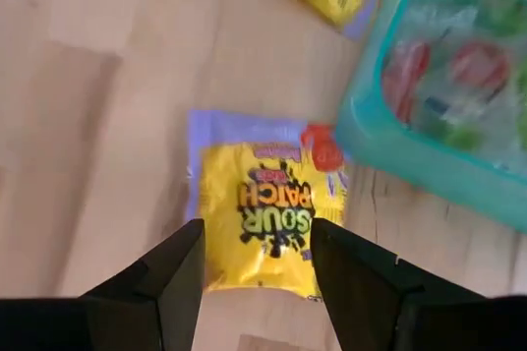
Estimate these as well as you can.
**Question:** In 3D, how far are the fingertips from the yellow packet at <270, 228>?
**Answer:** 3.0 centimeters

